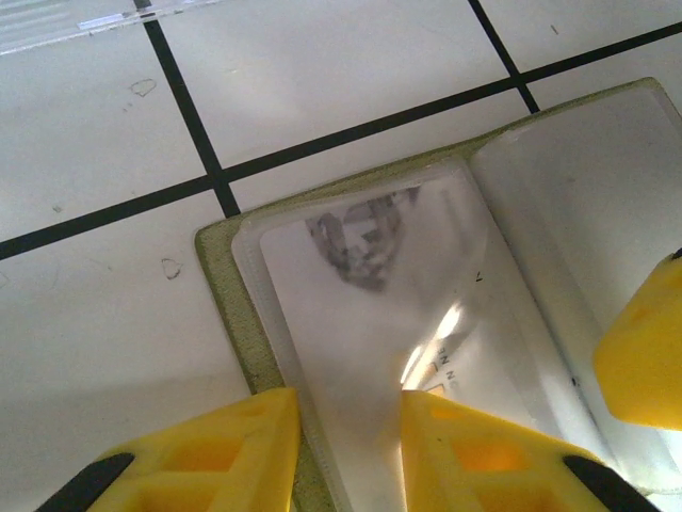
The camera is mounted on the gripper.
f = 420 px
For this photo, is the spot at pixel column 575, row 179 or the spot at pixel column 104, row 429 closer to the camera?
spot at pixel column 104, row 429

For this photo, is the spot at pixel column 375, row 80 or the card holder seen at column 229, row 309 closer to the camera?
card holder seen at column 229, row 309

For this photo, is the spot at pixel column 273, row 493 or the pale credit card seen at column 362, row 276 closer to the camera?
spot at pixel column 273, row 493

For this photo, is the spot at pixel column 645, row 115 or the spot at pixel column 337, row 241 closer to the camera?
spot at pixel column 337, row 241

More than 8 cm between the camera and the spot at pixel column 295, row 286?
Yes.

